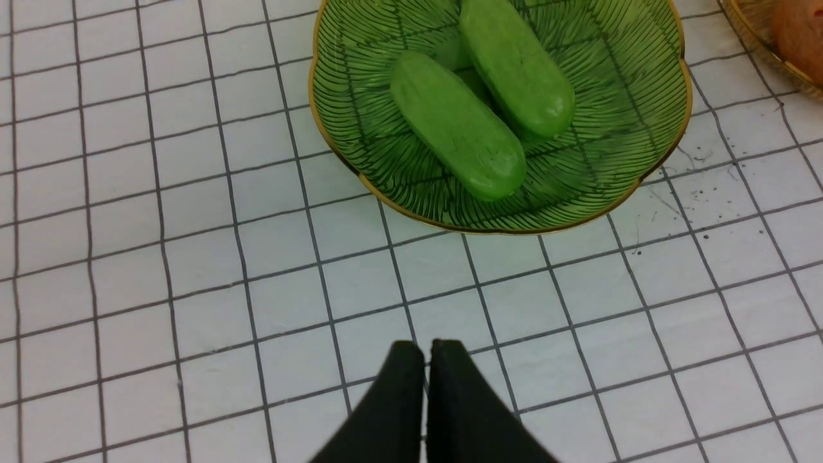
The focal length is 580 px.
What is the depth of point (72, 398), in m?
0.348
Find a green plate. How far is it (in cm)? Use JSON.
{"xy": [613, 39], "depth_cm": 41.8}
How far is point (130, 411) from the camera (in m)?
0.345
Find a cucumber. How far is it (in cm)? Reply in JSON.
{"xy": [476, 145], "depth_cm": 34.6}
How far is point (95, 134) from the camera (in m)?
0.407
